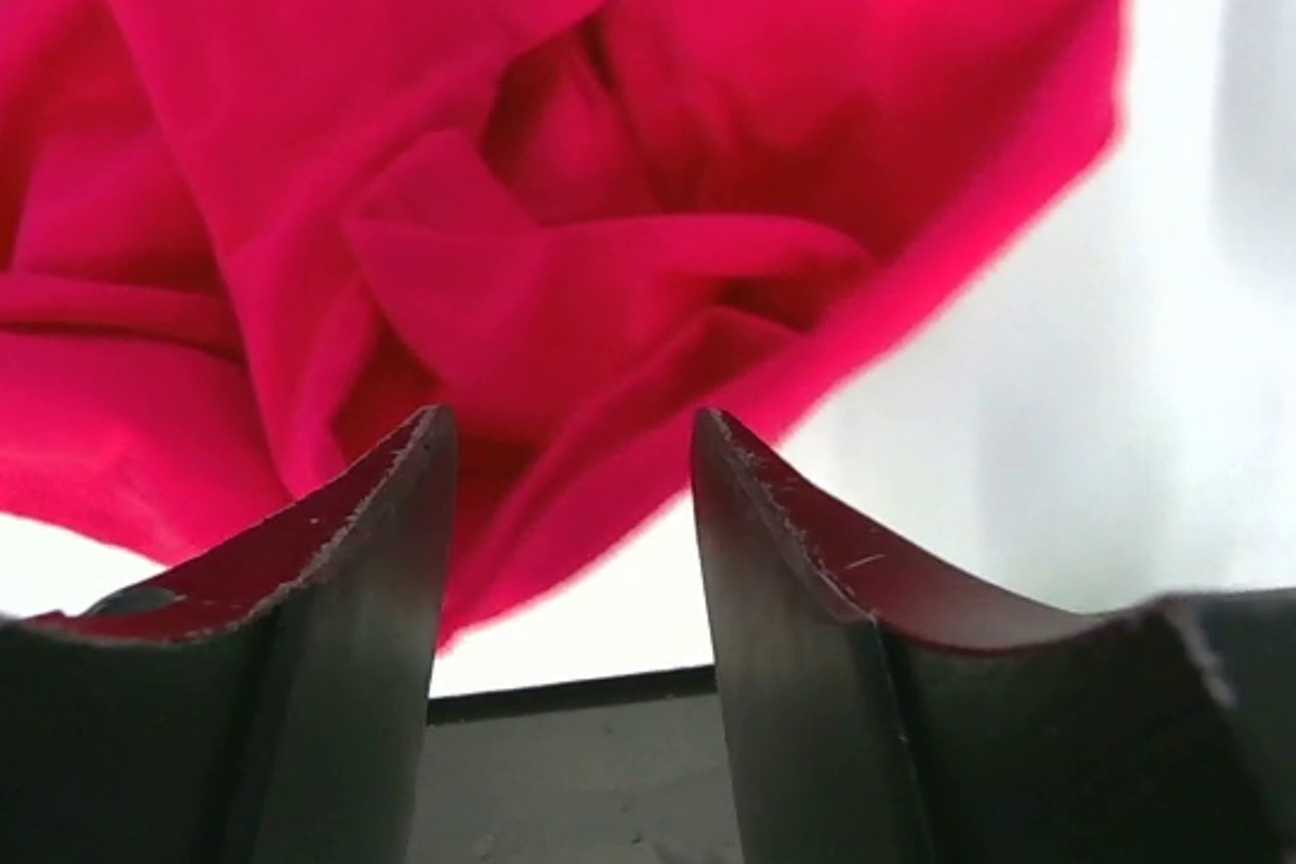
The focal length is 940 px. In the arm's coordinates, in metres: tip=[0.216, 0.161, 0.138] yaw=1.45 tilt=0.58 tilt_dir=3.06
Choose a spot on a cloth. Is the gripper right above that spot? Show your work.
Cloth: pixel (272, 97)
Spot straight below the gripper: (580, 334)
Error right in the image ~ -0.067 m
Error up in the image ~ 0.046 m
Image right, in the arm's axes = (cos(yaw), sin(yaw)) = (cos(1.45), sin(1.45)) = (0.121, 0.993)
Image up, in the arm's axes = (-sin(yaw), cos(yaw)) = (-0.993, 0.121)
Move = error right * image right + error up * image up = -0.067 * (0.121, 0.993) + 0.046 * (-0.993, 0.121) = (-0.054, -0.061) m
New position = tip + move = (0.216, 0.161) + (-0.054, -0.061) = (0.162, 0.100) m
Distance to move = sqrt((-0.054)**2 + (-0.061)**2) = 0.081 m
Lined up (within 0.02 m)? 0.081 >= 0.02, so no
